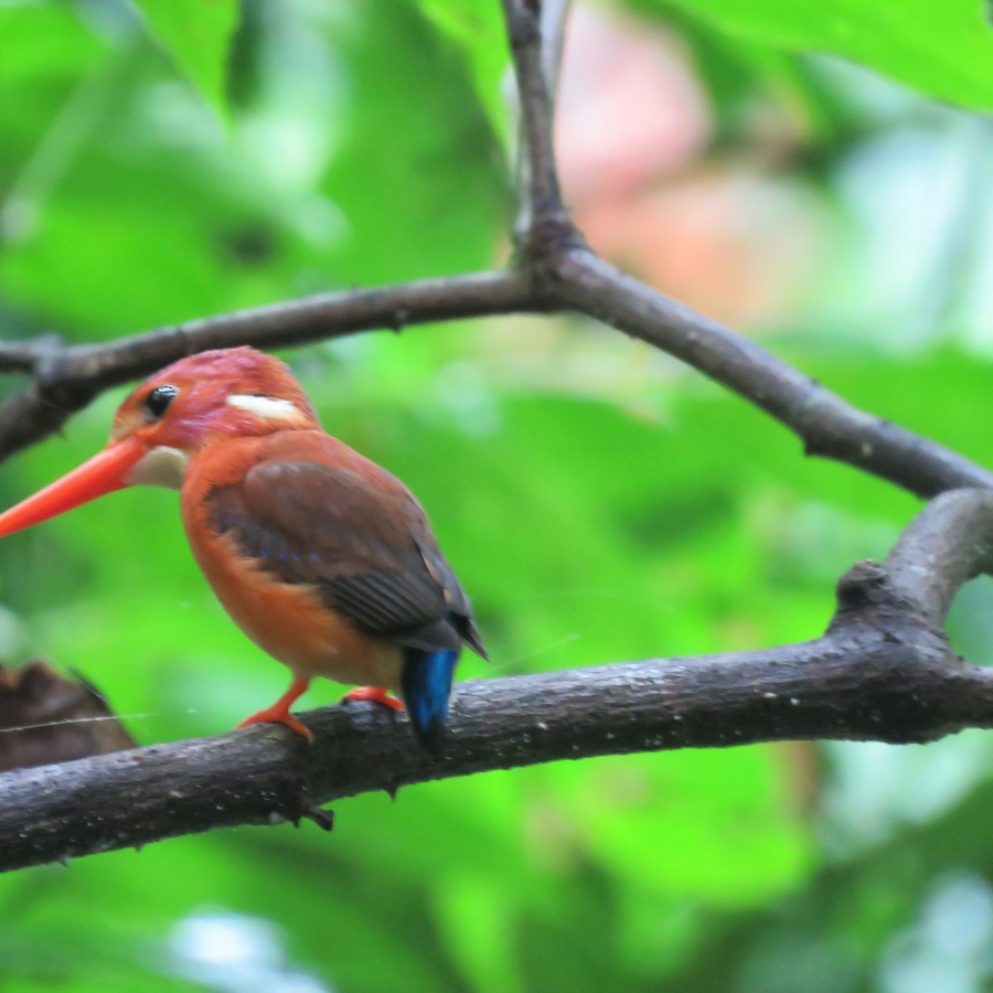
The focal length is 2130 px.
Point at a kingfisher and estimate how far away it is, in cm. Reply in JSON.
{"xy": [285, 534], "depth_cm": 34.6}
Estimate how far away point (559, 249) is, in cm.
41.2
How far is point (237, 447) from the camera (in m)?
0.36
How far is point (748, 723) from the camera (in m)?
0.35
